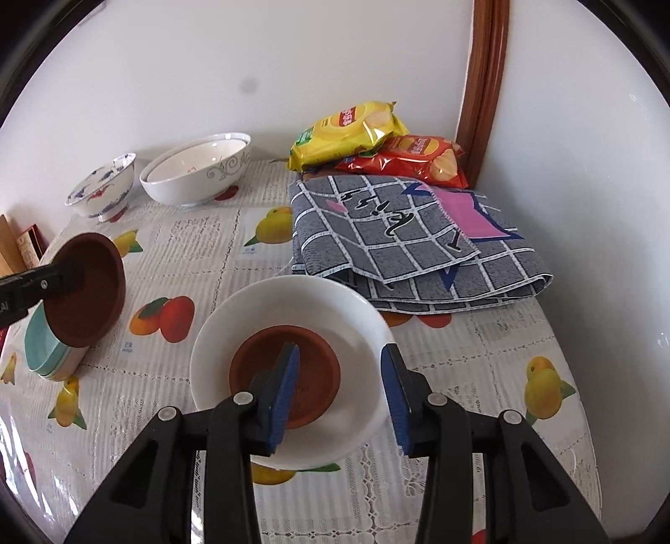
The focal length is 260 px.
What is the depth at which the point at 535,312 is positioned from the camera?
0.23 meters

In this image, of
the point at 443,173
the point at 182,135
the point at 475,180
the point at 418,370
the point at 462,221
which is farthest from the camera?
the point at 475,180

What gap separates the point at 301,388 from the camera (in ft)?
0.49

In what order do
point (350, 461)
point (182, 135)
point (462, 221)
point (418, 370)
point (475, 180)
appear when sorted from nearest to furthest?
point (350, 461) → point (418, 370) → point (462, 221) → point (182, 135) → point (475, 180)

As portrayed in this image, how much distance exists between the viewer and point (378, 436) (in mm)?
161

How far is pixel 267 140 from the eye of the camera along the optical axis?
43.9 centimetres

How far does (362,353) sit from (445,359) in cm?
8.8

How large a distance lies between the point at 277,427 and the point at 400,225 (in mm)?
240

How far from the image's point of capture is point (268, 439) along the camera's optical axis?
64 millimetres

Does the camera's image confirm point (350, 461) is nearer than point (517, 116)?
Yes

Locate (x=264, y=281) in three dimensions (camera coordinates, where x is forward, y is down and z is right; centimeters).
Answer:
(17.1, -0.3, -5.2)

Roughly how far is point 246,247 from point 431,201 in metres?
0.22

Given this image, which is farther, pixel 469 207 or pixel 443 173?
pixel 443 173

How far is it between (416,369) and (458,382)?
39 millimetres

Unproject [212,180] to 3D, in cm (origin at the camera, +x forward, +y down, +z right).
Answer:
(30.0, -14.3, -17.4)

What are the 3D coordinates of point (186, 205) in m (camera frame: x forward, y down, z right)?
(0.332, -0.123, -0.235)

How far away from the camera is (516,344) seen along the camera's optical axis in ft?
0.68

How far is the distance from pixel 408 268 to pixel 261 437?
0.19 meters

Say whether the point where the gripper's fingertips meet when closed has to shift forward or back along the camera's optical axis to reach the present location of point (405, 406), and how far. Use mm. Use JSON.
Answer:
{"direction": "back", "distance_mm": 53}

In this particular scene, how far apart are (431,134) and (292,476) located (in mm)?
613

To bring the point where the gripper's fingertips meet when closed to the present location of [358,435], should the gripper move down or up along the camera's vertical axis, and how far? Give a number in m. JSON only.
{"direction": "down", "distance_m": 0.040}

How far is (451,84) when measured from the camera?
37.9 centimetres

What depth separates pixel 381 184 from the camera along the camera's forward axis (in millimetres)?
288

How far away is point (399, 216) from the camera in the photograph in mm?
273

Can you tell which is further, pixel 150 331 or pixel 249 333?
pixel 150 331

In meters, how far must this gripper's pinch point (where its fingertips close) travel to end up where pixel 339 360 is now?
0.04

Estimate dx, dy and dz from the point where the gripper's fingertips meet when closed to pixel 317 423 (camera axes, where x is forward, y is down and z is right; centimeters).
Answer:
(0.9, 4.6, -1.5)
